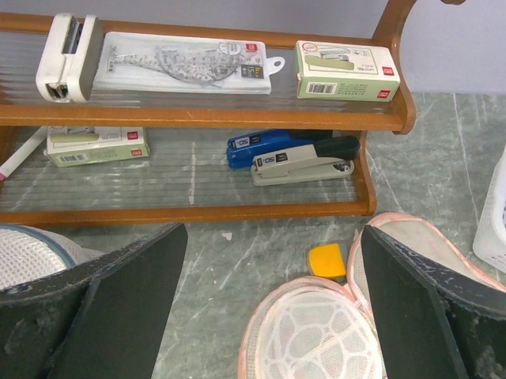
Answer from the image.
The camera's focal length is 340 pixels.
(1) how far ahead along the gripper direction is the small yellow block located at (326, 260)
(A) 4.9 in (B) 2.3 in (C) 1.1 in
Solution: A
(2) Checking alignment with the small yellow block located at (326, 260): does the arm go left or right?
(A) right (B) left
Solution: A
